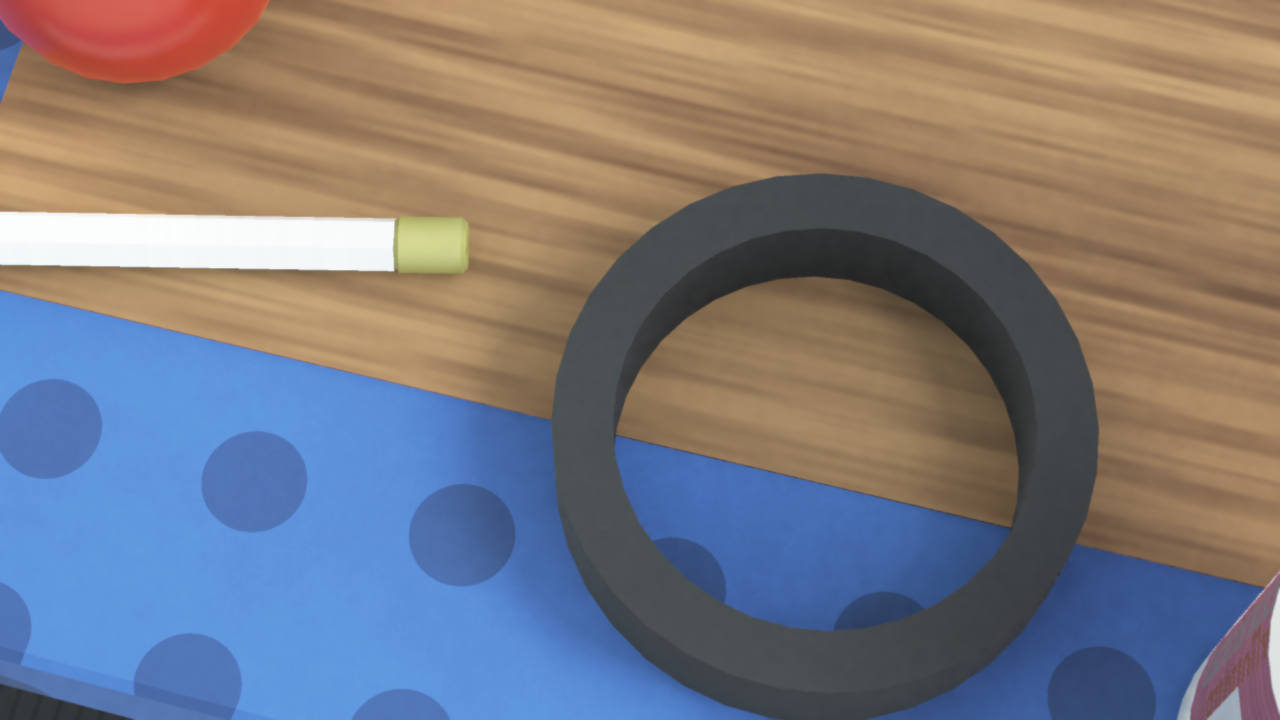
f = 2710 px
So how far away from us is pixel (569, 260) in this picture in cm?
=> 52.2
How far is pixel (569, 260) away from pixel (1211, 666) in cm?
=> 14.4
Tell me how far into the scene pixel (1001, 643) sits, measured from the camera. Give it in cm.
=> 48.1
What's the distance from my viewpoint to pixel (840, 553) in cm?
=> 50.3
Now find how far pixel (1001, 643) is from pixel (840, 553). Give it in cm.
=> 3.8
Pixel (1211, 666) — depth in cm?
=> 46.8
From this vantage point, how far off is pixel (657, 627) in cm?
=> 47.2
